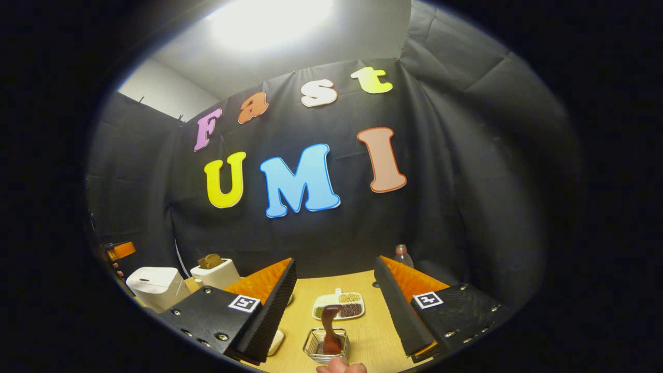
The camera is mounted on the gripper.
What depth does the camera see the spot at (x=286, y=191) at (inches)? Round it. about 27 inches
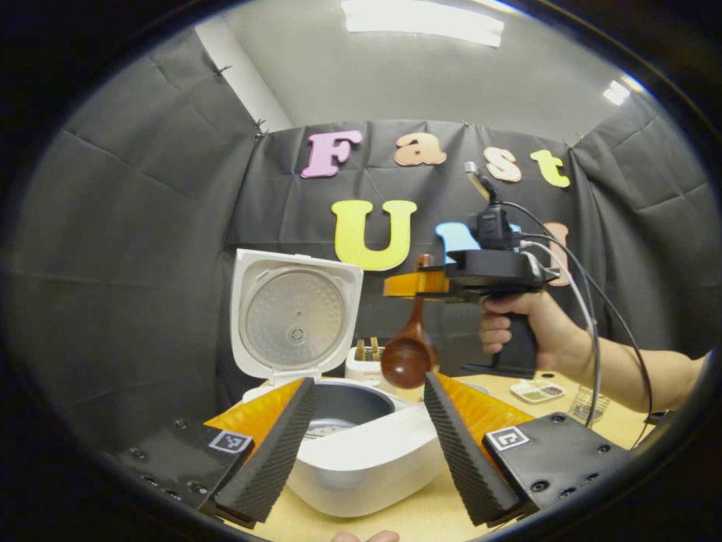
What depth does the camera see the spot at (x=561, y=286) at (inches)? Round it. about 30 inches
